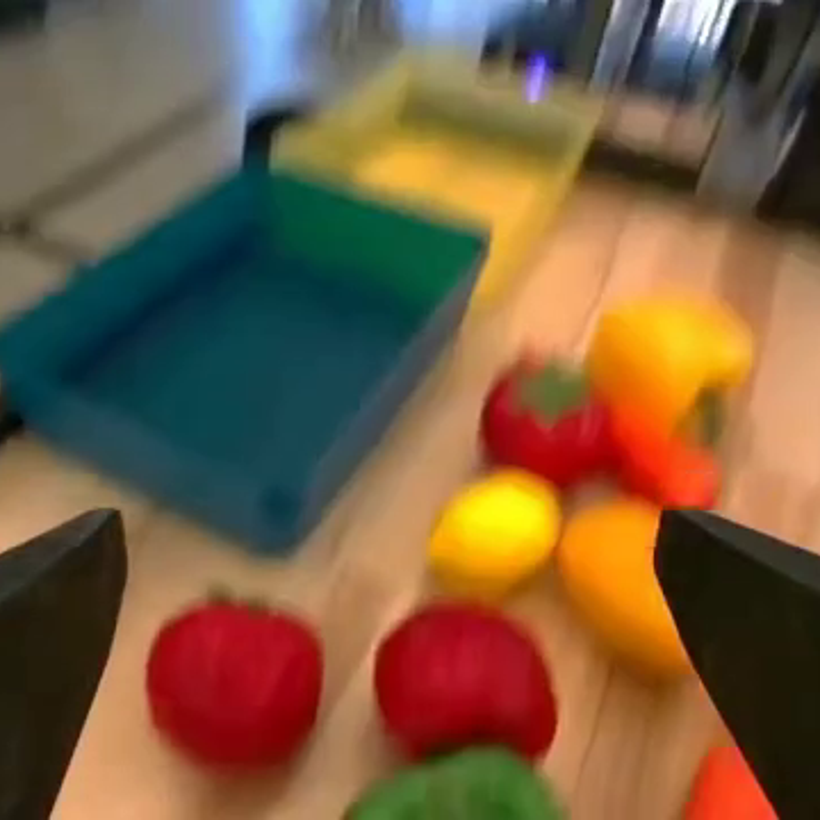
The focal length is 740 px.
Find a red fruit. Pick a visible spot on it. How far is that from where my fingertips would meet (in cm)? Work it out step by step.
Where the fingertips would meet: at (392, 547), depth: about 11.0 cm
Red fruit: at (465, 695), depth: about 25.8 cm
Ahead = object depth - fingertip depth = 25.8 - 11.0 = 14.8 cm
Right of the fingertips: about 4.0 cm
Down from the fingertips: about 7.8 cm
Total distance = sqrt(ahead^2 + right^2 + down^2) = sqrt(14.8^2 + 4.0^2 + 7.8^2) = 17.2 cm
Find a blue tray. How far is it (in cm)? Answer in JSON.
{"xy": [217, 365], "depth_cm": 45.8}
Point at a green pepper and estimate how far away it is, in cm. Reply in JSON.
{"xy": [477, 784], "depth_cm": 21.9}
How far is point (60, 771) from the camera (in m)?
0.087
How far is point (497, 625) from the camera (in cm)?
27.8
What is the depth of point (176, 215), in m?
0.466
